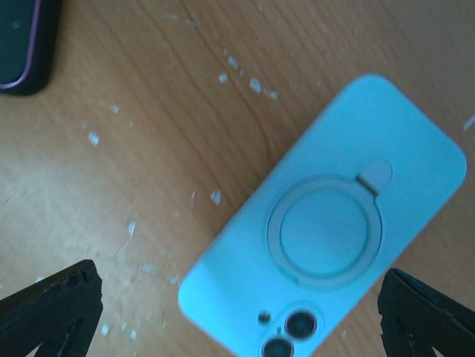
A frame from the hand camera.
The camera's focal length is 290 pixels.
how far is the phone @ (373,169) off the gripper line vertically in the hand cam
[millimetres] Tell me briefly.
Shift 12 millimeters up to line up.
left or right for the phone @ (373,169)
Tell me briefly.
The answer is right.
Determine the axial distance between the fingertips and the phone @ (373,169). [millimetres] Tell me briefly.
The phone @ (373,169): 56 millimeters.
